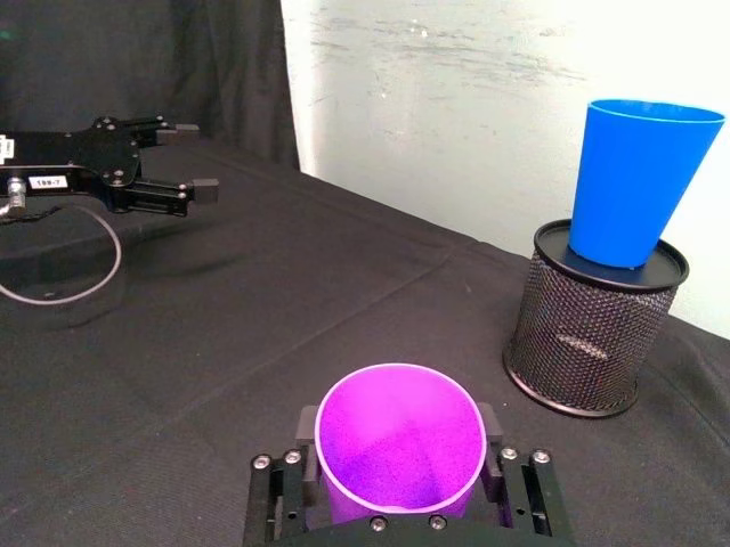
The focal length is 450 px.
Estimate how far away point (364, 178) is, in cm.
99.2
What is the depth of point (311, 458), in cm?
13.9
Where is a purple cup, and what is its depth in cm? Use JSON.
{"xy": [399, 430], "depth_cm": 16.7}
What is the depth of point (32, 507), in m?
0.218
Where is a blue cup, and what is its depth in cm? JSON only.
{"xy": [645, 148], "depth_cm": 21.0}
